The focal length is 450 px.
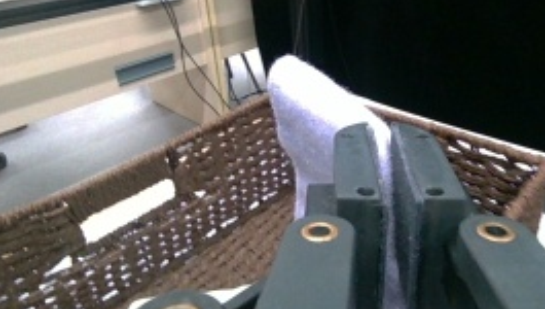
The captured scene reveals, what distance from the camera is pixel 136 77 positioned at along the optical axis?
164.2 centimetres

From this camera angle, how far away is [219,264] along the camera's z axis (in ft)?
1.335

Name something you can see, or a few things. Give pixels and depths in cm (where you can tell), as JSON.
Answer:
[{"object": "basket", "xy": [206, 167], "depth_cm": 41.1}, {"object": "cloth", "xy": [309, 110]}]

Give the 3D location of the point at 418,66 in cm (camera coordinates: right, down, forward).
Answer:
(50.9, -30.5, 149.4)

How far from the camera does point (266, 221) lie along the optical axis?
0.451m

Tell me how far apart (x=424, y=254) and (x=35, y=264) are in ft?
1.072

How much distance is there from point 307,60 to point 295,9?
0.639 ft

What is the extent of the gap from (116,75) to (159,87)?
636 millimetres

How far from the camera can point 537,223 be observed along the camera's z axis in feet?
0.952

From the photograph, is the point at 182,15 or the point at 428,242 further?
the point at 182,15

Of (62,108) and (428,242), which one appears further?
(62,108)

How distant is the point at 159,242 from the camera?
0.398m

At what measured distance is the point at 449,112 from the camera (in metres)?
1.471

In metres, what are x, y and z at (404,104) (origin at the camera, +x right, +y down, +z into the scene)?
(0.493, -0.188, 1.616)

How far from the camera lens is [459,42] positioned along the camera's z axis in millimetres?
1328

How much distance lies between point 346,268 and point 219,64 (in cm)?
182.4

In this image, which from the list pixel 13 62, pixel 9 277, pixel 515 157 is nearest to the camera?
pixel 515 157

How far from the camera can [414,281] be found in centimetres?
8.2
